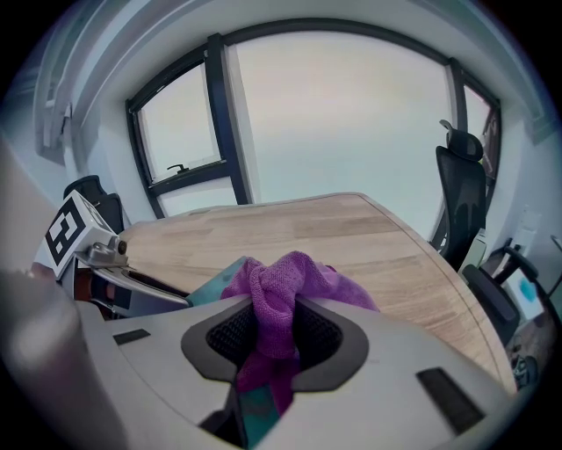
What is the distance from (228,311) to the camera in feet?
0.219

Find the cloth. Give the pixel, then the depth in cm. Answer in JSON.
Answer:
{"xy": [272, 308], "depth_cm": 8.1}

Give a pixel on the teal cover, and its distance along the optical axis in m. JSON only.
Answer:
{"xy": [211, 286], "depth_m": 0.146}

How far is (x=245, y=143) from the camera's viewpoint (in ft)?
2.355

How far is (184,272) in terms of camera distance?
0.218m

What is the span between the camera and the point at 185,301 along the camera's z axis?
0.111 metres

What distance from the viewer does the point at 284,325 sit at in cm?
7.7

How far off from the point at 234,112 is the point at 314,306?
0.922 meters

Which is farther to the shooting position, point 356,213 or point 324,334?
point 356,213

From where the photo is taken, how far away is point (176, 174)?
32.71 inches

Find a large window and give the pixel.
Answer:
(351, 115)

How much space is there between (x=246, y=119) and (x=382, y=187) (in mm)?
962

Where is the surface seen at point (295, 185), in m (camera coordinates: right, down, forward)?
(0.105, -0.277, 0.812)

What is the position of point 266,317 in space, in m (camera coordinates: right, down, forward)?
(-0.008, 0.057, 0.076)

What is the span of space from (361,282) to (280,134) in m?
0.811

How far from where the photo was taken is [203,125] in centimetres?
65.1

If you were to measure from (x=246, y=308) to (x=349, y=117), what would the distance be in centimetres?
94.1

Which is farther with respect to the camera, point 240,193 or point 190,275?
point 240,193

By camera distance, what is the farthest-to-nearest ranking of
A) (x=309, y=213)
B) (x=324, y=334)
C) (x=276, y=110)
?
(x=276, y=110) > (x=309, y=213) > (x=324, y=334)

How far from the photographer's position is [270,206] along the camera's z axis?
44.6 cm
